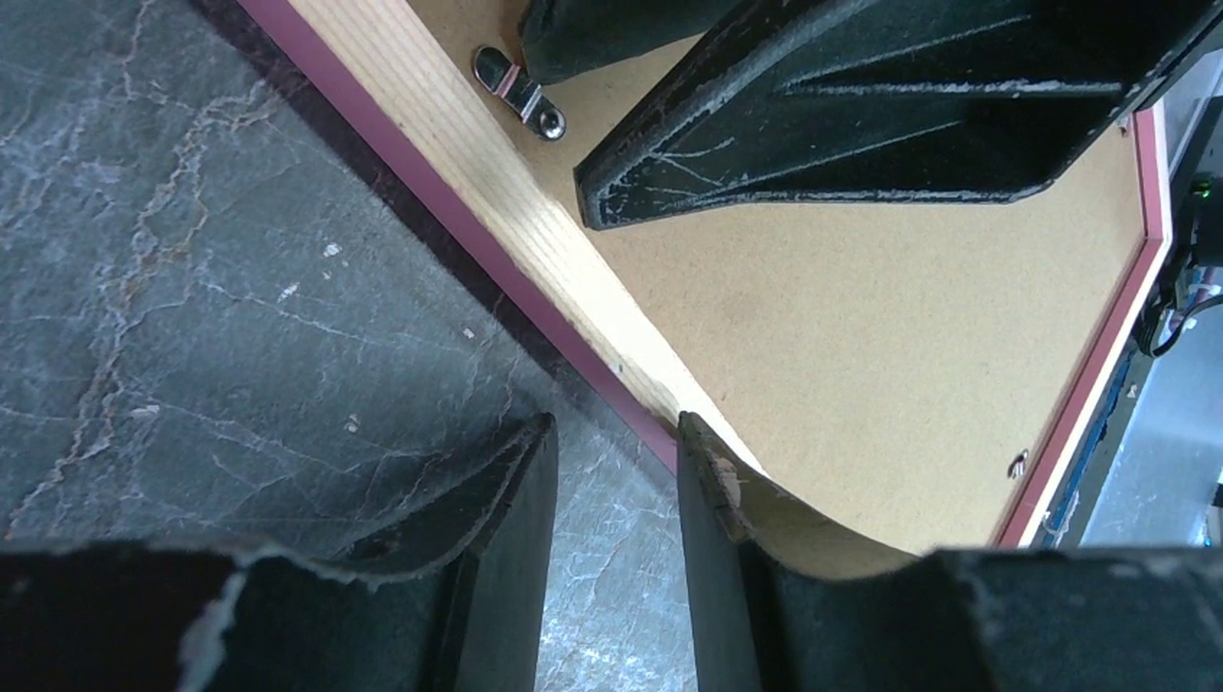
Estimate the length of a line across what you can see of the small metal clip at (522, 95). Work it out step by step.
True size ≈ 2.3 cm
Endpoints: (476, 52), (563, 133)
Size in the image = √((563 - 476)² + (133 - 52)²) = 119 px
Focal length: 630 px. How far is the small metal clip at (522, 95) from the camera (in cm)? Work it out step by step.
Depth = focal length × true size / size in the image = 630 × 2.3 / 119 = 12.2 cm
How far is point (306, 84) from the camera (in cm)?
11.0
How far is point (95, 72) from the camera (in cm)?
9.4
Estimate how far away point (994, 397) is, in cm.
29.3
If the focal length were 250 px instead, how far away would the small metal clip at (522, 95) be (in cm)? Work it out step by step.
Depth = focal length × true size / size in the image = 250 × 2.3 / 119 = 4.8 cm
